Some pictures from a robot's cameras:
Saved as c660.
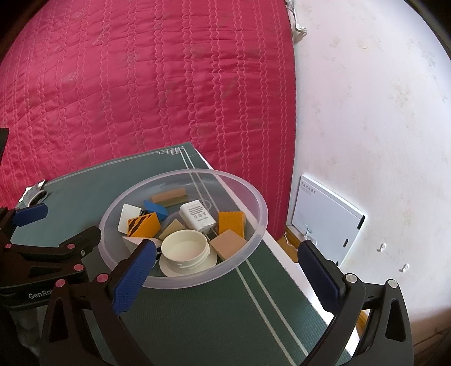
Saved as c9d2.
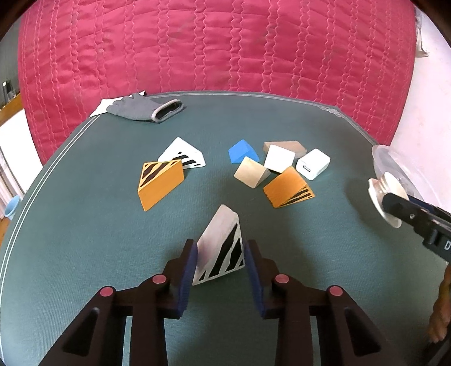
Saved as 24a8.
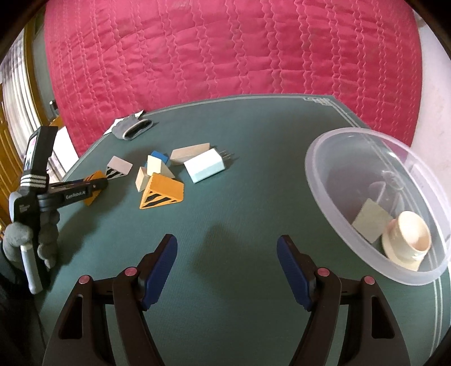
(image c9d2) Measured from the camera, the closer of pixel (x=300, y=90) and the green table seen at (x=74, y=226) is the green table seen at (x=74, y=226).
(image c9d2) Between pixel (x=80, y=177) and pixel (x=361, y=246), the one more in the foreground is pixel (x=361, y=246).
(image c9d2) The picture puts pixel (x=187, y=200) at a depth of 18.1 centimetres.
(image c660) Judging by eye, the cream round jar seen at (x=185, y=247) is 17.6 centimetres from the camera.
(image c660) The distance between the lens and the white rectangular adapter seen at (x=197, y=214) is 21.2 centimetres.
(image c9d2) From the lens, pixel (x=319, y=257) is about 14.0 centimetres away.
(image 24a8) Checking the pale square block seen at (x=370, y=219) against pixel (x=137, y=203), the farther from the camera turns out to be pixel (x=137, y=203).
